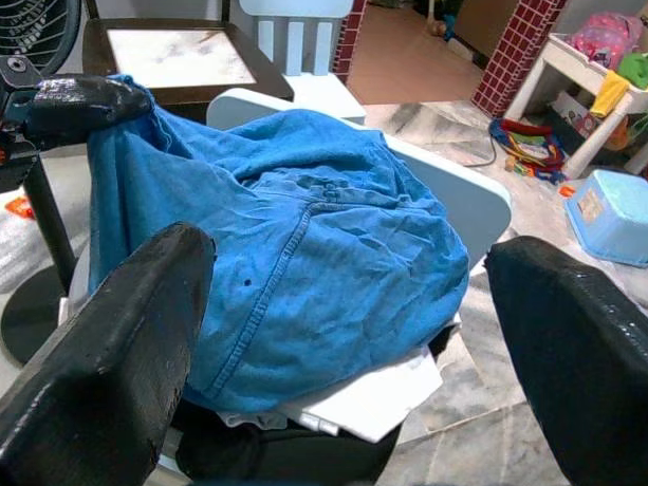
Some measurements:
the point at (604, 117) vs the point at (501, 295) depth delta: 151.3 cm
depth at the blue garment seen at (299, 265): 30.8 cm
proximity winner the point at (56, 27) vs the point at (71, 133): the point at (71, 133)
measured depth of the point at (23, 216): 111.3 cm
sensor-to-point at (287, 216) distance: 31.7 cm
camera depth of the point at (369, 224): 33.2 cm
